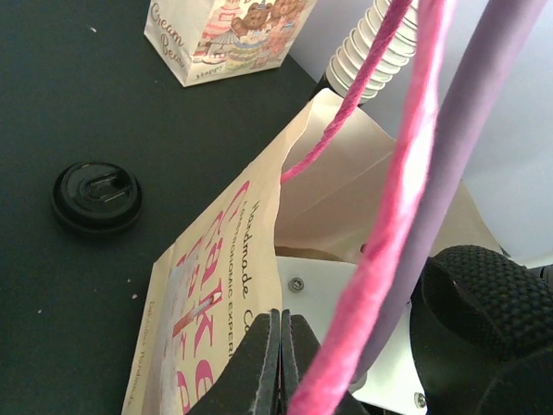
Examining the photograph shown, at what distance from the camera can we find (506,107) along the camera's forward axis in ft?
1.818

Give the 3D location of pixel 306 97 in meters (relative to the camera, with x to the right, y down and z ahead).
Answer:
(0.053, -0.196, 0.650)

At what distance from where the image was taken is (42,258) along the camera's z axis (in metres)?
0.339

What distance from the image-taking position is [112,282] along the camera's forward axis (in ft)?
1.175

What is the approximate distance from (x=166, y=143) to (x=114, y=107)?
7.7cm

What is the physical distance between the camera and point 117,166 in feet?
1.268

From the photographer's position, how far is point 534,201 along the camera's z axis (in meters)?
0.610

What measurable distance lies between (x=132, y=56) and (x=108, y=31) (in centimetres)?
5.4

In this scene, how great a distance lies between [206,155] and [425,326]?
39.6 cm

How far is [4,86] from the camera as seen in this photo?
1.329 ft

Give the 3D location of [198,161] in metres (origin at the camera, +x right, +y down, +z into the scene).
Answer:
(-0.102, -0.060, 0.476)

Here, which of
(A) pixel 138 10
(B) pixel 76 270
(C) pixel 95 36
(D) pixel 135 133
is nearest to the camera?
(B) pixel 76 270

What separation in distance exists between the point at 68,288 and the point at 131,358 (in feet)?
0.290

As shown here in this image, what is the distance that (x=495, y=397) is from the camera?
0.207 ft

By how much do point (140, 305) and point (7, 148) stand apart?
21.4 centimetres

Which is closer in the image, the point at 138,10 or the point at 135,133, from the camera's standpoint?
the point at 135,133

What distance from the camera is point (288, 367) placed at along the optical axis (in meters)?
0.065

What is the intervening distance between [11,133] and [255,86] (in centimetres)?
35.2

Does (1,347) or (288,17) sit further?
(288,17)

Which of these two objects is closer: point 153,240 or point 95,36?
point 153,240

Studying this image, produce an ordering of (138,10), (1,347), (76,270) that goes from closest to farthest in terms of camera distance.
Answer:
1. (1,347)
2. (76,270)
3. (138,10)

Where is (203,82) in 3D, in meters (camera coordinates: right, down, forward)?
(-0.111, -0.189, 0.549)

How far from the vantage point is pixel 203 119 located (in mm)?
515
